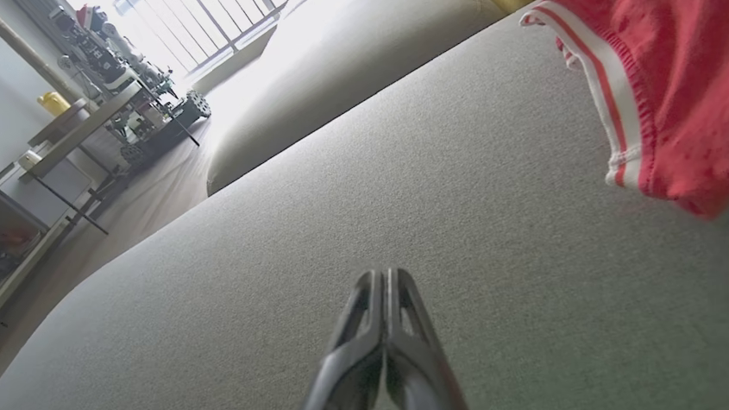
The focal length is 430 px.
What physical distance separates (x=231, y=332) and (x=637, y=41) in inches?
10.83

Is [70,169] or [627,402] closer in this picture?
[627,402]

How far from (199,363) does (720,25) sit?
0.319m

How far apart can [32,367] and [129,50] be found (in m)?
2.691

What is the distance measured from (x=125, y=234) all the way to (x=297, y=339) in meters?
2.105

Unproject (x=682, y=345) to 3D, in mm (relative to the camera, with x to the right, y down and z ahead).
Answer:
(109, 48, 141)

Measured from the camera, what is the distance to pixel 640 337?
14.9 cm

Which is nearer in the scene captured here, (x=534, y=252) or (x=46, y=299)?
(x=534, y=252)

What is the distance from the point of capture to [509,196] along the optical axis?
221 mm

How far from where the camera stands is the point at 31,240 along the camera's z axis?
2320mm

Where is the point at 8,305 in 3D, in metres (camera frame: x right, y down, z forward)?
(-2.009, 0.565, 2.411)

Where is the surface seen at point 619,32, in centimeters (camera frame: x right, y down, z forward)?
(12.7, -8.6, 20.8)

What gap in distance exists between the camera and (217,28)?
11.620ft

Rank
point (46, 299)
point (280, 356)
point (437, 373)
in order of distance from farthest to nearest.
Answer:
point (46, 299) > point (280, 356) > point (437, 373)

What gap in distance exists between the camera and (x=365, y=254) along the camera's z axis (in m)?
0.253

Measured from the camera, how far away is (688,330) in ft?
0.468

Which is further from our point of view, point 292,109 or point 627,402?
point 292,109

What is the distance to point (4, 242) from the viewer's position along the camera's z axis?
7.450 ft

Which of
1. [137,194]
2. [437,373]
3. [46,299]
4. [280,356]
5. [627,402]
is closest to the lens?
[437,373]

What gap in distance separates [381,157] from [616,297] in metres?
0.195

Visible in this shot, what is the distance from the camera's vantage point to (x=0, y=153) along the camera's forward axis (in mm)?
2628

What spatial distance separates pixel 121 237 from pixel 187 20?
2215 millimetres

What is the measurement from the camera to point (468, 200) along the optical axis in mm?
236
